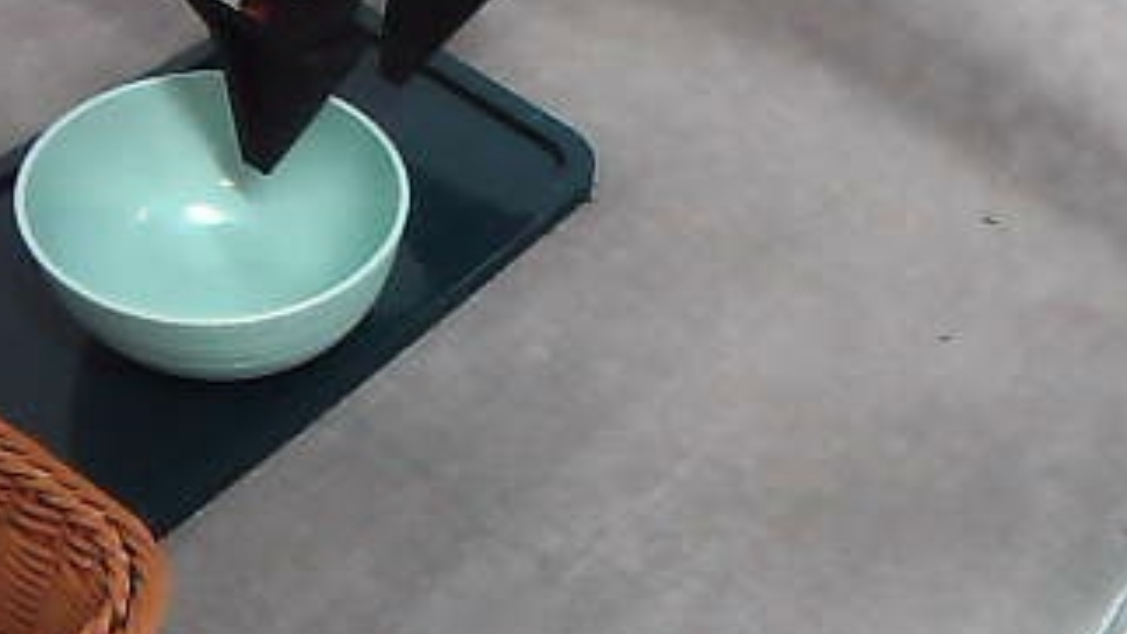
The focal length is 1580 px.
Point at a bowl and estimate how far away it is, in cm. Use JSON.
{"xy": [201, 264], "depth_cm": 56.1}
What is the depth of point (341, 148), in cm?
56.3
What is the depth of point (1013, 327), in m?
0.615
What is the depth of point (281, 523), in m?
0.506
